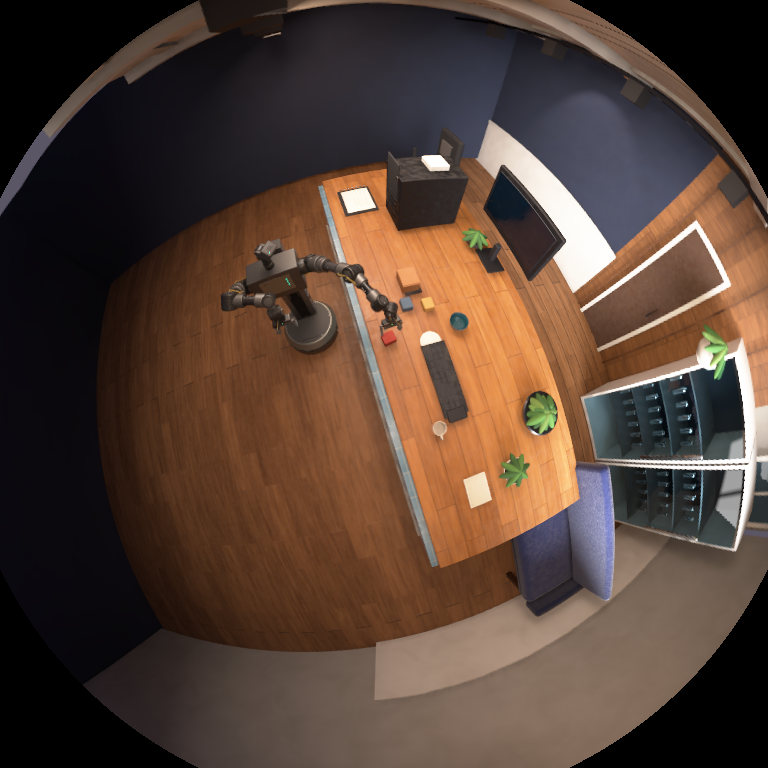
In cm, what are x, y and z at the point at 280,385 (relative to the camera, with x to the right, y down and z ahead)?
(-108.4, 1.6, 254.3)

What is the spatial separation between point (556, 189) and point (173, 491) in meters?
6.41

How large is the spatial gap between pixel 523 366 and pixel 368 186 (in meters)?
2.26

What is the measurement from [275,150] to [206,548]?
17.997 feet

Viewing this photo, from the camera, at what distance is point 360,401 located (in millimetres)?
2520

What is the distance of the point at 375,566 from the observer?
2200 mm

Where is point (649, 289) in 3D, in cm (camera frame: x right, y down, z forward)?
(285.4, -101.6, 155.4)

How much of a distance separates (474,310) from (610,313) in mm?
2233

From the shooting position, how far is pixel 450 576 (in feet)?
7.12

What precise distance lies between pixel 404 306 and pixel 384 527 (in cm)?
205.1

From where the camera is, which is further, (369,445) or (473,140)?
(473,140)

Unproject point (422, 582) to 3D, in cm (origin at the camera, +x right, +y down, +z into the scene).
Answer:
(41.3, 212.7, 216.0)

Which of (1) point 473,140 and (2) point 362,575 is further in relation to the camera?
(1) point 473,140

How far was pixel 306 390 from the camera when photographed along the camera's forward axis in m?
2.54

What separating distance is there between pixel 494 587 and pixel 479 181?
5923mm

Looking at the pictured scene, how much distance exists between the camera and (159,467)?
2327mm

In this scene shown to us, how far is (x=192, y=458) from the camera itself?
2.37 metres

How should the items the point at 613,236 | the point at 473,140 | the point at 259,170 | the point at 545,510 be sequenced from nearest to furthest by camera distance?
the point at 545,510 < the point at 613,236 < the point at 259,170 < the point at 473,140

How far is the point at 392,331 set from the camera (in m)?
1.71

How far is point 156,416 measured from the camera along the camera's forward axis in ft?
8.04

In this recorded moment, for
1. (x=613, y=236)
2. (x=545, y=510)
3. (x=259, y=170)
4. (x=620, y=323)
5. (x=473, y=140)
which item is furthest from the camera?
(x=473, y=140)

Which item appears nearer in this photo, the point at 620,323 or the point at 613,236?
the point at 613,236

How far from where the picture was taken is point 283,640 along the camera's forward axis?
1.93m
